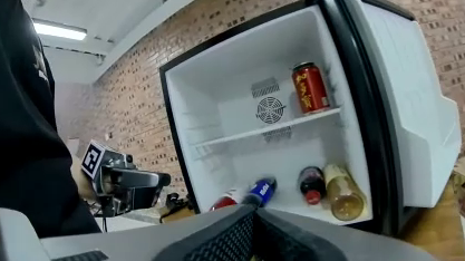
the red can seen at (306, 74) broader than 10 cm
Reply YES or NO. NO
Depth check: which is nearer the camera, the fridge seen at (239, 124) or the red can seen at (306, 74)? the red can
